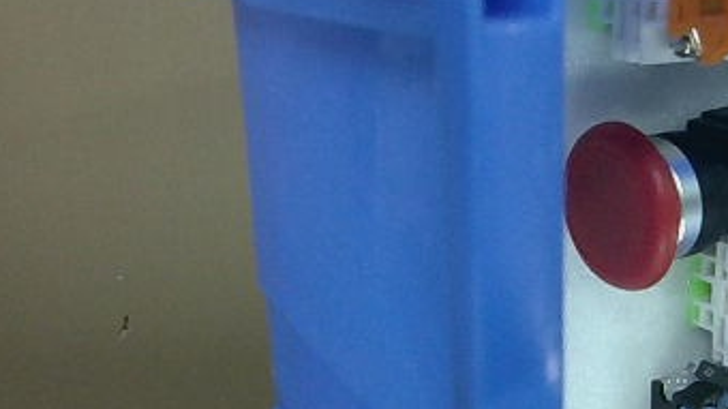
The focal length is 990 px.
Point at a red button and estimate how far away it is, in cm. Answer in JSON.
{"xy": [624, 204], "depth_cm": 24.1}
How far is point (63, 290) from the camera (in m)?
0.368
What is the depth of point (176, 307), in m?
0.368
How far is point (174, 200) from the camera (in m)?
0.357
